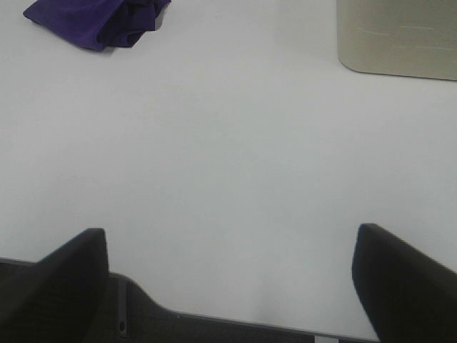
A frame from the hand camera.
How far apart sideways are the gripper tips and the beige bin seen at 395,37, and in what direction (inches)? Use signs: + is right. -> +7.9
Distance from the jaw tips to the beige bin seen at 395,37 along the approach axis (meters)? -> 0.334
